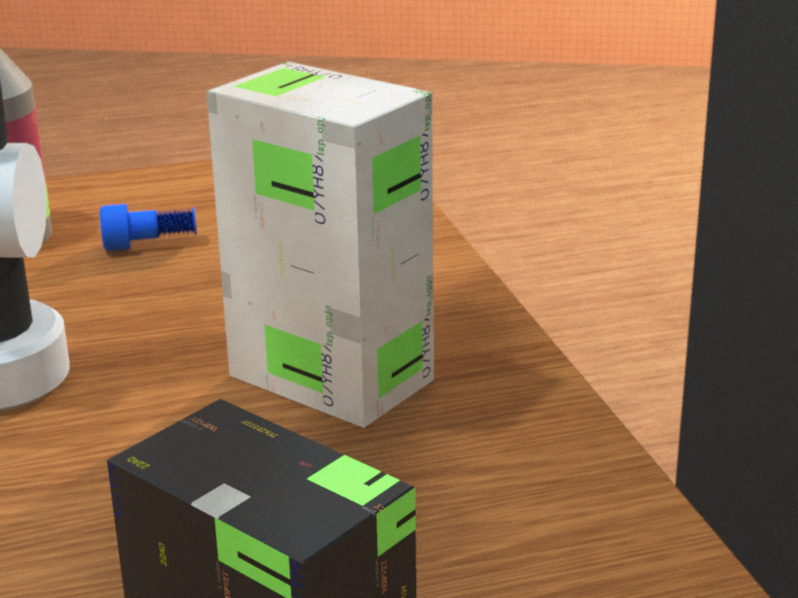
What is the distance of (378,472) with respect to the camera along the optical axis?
563 mm

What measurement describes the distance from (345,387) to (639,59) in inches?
110.83

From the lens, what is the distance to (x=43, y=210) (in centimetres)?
77.0

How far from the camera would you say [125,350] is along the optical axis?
32.51 inches

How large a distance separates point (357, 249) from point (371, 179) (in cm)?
3.6

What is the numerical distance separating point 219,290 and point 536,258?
154.7 cm

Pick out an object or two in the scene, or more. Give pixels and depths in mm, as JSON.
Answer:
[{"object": "bolt", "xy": [140, 225], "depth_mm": 946}]

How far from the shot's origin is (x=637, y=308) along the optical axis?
2.224 meters

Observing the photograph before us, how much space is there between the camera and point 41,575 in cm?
63.2

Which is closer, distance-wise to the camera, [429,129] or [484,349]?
[429,129]

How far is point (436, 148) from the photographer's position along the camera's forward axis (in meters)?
2.906

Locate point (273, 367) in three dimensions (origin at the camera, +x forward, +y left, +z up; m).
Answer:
(0.768, 0.069, -0.038)

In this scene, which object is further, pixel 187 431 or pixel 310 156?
pixel 310 156

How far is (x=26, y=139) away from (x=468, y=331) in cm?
33.2

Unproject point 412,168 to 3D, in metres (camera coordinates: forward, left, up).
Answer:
(0.715, -0.007, 0.067)

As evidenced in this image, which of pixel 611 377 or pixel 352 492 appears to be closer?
pixel 352 492

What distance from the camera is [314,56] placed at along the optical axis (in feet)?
11.563

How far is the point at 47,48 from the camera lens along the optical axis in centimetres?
363.3
